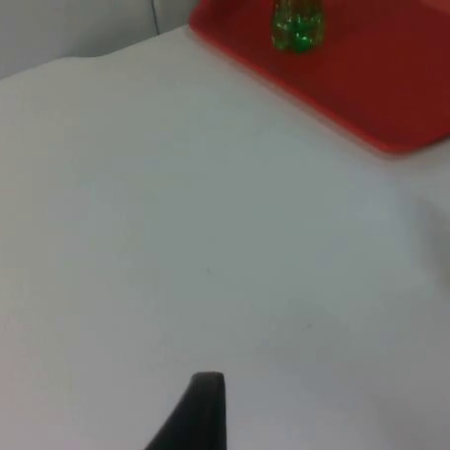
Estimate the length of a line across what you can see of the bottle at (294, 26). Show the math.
True span ≈ 5.9 cm
Opposite edges: (272, 26), (324, 26)
Apparent span = 324 - 272 = 52 px
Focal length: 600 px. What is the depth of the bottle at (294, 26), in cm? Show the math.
Distance from the camera = focal length · true span / apparent span = 600 · 5.9 / 52 = 68.1 cm
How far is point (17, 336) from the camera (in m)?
0.472
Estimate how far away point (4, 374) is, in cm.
45.0
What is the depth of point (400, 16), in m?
0.729
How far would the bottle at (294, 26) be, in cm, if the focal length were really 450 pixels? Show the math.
Distance from the camera = focal length · true span / apparent span = 450 · 5.9 / 52 = 51.1 cm
